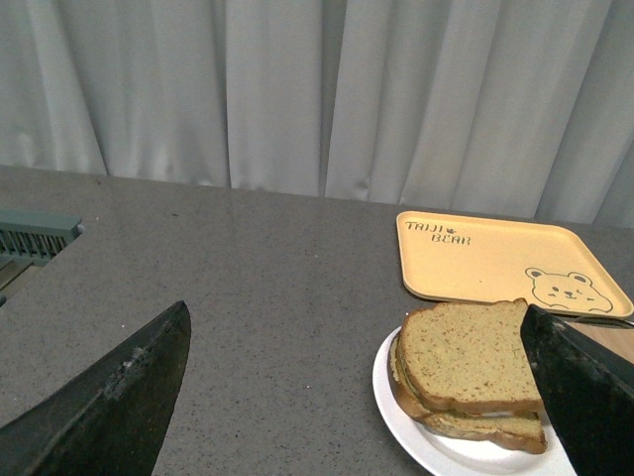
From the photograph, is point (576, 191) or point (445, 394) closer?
point (445, 394)

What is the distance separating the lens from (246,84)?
65.8cm

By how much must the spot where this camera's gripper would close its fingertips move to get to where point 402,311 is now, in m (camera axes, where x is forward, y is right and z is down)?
(0.405, 0.100, 0.069)

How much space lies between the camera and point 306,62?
2.060 ft

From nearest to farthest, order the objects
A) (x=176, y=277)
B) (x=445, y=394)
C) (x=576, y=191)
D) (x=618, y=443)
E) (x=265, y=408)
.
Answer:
(x=618, y=443)
(x=445, y=394)
(x=265, y=408)
(x=176, y=277)
(x=576, y=191)

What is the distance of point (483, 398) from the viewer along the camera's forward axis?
33.2 cm

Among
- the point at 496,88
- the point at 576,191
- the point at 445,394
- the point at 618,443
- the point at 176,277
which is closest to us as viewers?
the point at 618,443

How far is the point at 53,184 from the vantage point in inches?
29.58

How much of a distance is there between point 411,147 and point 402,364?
43.3 cm

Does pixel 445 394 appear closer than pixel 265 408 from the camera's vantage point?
Yes

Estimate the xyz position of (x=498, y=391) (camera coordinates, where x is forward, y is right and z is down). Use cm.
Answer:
(33.6, 15.6, 12.6)

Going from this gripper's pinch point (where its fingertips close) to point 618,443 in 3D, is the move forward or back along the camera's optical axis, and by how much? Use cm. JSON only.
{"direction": "back", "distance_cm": 3.1}

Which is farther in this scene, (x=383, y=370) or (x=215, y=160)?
(x=215, y=160)

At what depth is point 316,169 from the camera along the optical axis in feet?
2.402

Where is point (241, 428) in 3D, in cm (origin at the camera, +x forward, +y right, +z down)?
(36.1, -6.9, 17.0)

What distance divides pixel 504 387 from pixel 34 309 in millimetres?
525

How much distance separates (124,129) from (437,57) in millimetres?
571

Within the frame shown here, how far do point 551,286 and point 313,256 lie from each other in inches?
13.74

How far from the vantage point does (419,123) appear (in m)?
0.662

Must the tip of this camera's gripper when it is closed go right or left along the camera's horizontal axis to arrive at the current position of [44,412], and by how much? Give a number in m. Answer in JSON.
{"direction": "left", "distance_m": 0.054}

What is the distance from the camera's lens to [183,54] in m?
0.642

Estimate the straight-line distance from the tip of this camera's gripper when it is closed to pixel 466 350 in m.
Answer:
0.304

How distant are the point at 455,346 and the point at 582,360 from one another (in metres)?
0.308

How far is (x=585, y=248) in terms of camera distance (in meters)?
0.648

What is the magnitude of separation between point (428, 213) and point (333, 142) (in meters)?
0.213

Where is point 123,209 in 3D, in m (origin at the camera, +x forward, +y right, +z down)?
(0.686, -0.337, -0.059)

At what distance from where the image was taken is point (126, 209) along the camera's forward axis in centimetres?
68.7
